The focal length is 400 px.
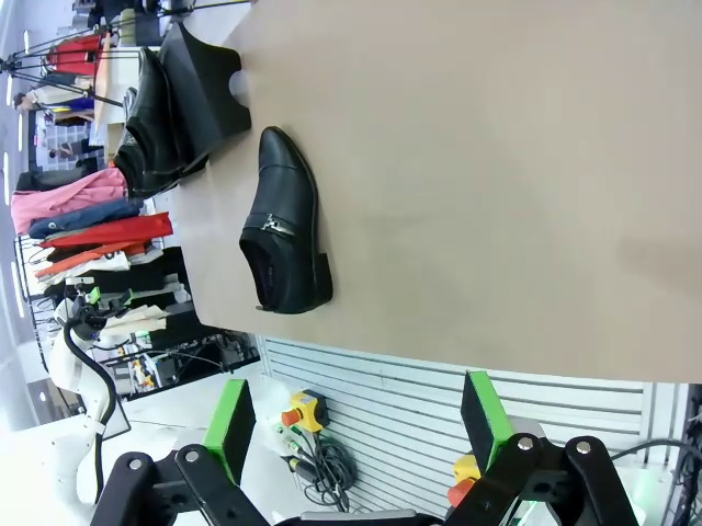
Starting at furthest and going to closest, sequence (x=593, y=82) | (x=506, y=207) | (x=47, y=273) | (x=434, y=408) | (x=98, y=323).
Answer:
(x=47, y=273)
(x=98, y=323)
(x=434, y=408)
(x=506, y=207)
(x=593, y=82)

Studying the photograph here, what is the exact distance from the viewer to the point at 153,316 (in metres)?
1.936

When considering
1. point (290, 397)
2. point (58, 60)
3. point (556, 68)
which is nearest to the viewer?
point (556, 68)

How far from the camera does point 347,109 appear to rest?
0.465 meters

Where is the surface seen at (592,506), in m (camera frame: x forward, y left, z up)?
(0.074, -0.061, -0.060)

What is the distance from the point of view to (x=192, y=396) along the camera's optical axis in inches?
46.89

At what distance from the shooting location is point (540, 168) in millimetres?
306

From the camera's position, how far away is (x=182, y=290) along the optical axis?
2.084 metres

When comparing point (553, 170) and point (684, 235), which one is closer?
point (684, 235)

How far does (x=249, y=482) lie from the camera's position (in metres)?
1.139

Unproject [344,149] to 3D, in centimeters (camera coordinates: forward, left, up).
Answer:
(48.6, 0.9, 15.1)

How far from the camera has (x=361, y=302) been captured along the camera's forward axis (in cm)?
52.2

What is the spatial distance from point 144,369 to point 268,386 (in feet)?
7.915

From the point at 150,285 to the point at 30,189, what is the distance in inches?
34.66

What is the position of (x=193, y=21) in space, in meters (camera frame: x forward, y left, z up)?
(2.878, 1.413, 2.219)

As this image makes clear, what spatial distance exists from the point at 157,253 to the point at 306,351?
4.888ft

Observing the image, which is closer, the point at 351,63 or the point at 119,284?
the point at 351,63

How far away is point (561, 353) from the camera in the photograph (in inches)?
12.71

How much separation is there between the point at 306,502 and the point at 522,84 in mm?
1256

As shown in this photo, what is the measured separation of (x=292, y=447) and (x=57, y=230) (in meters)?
1.620

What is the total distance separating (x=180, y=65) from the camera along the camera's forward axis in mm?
600

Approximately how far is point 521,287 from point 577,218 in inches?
3.34
